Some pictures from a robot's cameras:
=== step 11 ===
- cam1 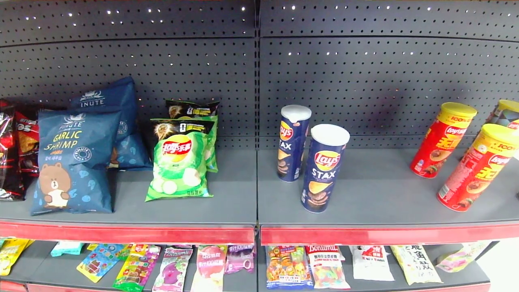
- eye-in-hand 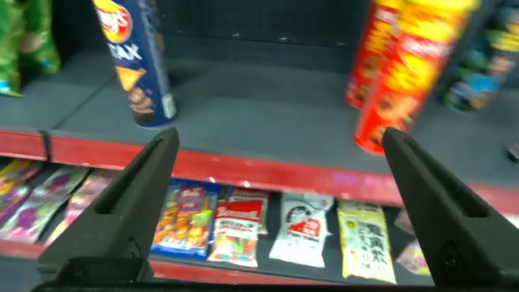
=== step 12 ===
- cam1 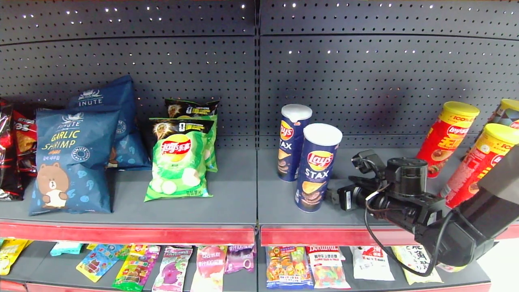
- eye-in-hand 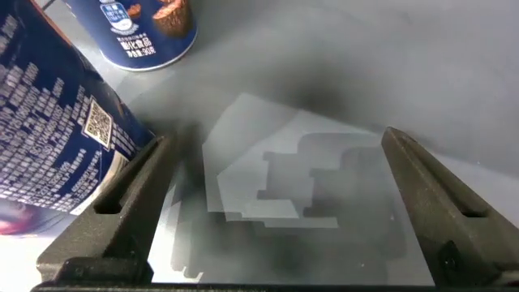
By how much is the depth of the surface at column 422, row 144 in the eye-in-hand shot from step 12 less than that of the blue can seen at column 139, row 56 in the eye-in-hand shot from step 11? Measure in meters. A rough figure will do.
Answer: 0.19 meters.
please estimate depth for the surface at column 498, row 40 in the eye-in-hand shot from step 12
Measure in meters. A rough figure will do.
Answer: 0.17 meters.
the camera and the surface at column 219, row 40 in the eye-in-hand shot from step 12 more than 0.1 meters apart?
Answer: Yes.
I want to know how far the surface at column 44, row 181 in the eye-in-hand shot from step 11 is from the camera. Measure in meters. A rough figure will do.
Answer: 0.84 meters.
